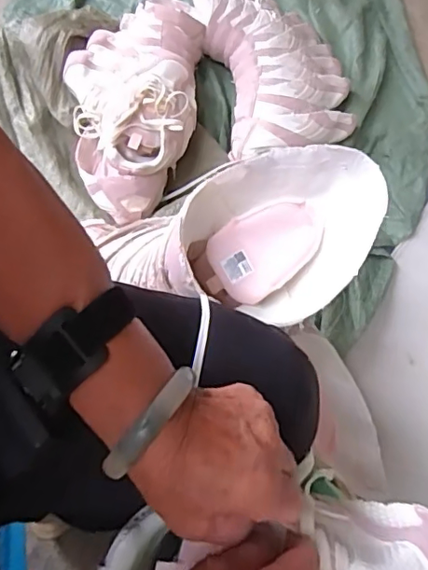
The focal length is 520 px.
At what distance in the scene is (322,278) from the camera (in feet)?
1.602

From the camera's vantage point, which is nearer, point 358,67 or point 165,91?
point 165,91

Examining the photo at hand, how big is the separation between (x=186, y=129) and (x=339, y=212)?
38.8 cm

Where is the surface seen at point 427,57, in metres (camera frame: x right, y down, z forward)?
(0.440, -0.463, 0.953)

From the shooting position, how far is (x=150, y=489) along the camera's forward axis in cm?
31.4

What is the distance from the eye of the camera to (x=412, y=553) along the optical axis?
1.179 ft

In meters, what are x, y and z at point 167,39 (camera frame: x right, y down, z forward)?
(-0.084, -0.435, 0.850)

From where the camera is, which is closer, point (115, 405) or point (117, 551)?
point (115, 405)

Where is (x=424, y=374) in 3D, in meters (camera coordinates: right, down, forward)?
(0.288, 0.110, 0.739)

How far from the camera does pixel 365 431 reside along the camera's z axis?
0.662 metres

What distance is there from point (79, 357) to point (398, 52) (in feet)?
3.022

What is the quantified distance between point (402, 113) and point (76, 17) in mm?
645

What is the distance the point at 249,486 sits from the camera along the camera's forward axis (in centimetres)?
30.2

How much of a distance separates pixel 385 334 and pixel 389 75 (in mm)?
490

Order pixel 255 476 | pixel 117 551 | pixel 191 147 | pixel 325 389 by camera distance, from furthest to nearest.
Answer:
pixel 191 147 > pixel 325 389 > pixel 117 551 > pixel 255 476

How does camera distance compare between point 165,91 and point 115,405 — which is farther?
point 165,91

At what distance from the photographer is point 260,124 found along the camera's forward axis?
77.0 cm

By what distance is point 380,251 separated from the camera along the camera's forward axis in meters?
0.793

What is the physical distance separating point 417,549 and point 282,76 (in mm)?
660

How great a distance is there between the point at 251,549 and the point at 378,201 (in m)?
0.287

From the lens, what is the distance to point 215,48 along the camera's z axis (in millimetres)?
904

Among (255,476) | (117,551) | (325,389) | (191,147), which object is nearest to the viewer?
(255,476)

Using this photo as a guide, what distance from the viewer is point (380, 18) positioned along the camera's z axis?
0.970 m
